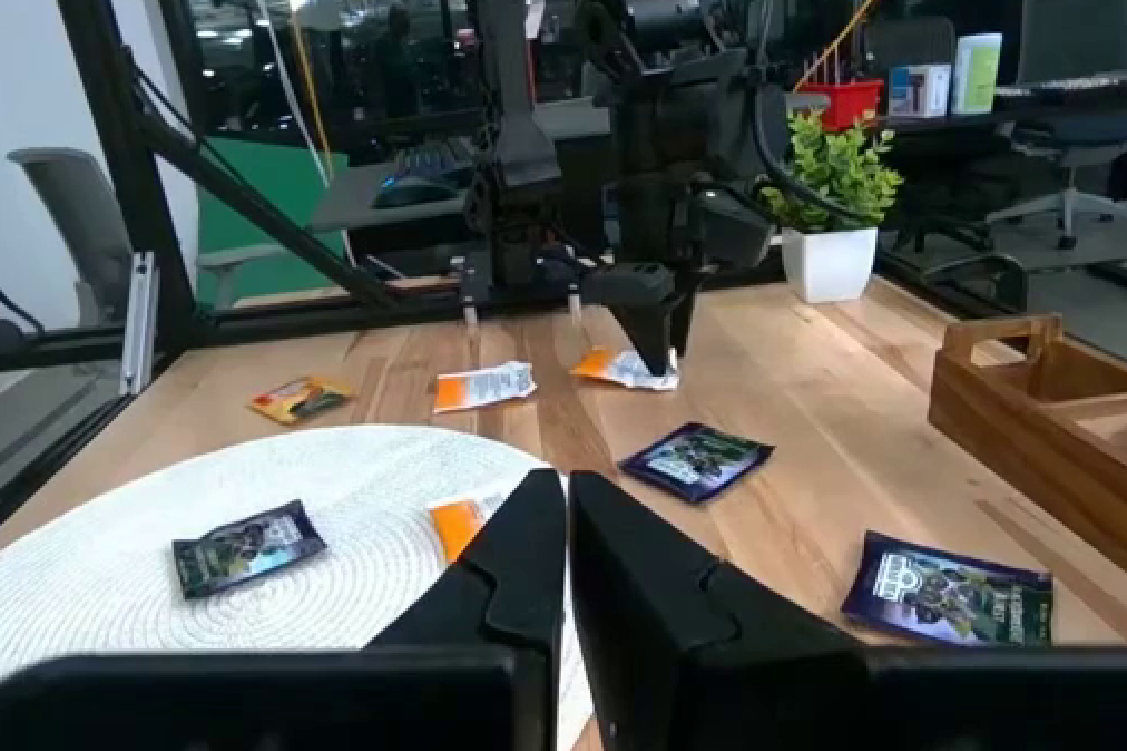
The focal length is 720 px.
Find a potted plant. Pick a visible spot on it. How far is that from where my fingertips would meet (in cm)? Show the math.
Where the fingertips would meet: at (576, 496), depth ≈ 10.9 cm
Potted plant: at (831, 241), depth ≈ 64.2 cm
Forward = object depth - fingertip depth = 64.2 - 10.9 = 53.3 cm
Right of the fingertips ≈ 27.9 cm
Down from the fingertips ≈ -13.5 cm
Straight-line distance = sqrt(forward^2 + right^2 + down^2) = sqrt(53.3^2 + 27.9^2 + (-13.5)^2) = 61.7 cm
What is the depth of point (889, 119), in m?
2.280
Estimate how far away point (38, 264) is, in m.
2.655
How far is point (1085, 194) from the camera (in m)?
3.598
